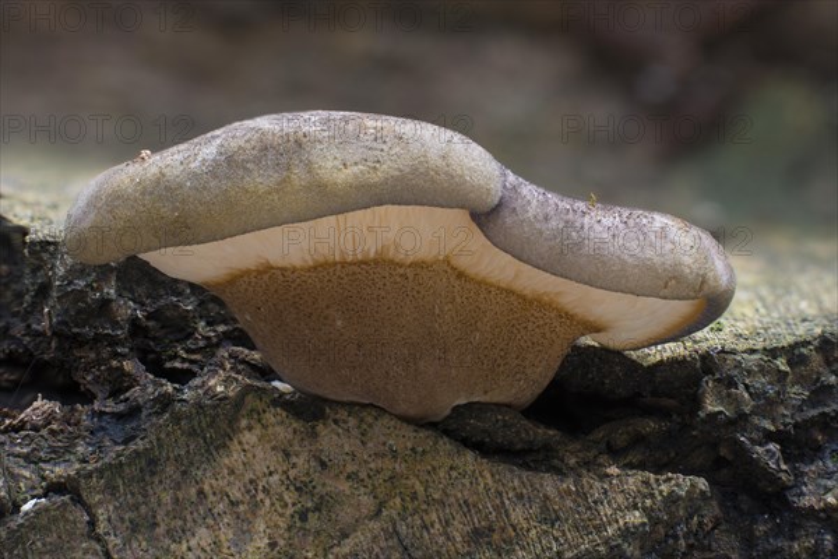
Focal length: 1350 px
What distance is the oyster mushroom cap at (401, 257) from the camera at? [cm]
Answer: 14.1 centimeters
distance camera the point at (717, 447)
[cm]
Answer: 16.3 centimeters
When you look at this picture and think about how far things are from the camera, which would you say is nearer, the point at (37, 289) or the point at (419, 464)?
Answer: the point at (419, 464)
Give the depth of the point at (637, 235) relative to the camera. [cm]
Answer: 13.7 centimeters
